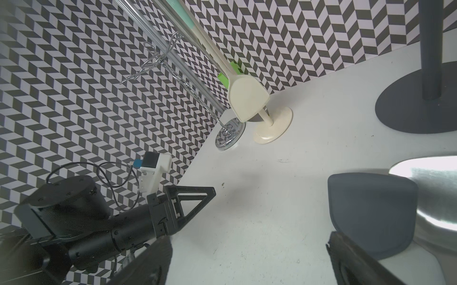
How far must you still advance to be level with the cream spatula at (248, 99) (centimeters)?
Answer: 37.1 cm.
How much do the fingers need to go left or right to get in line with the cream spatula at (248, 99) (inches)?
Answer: Right: 1.1 in.
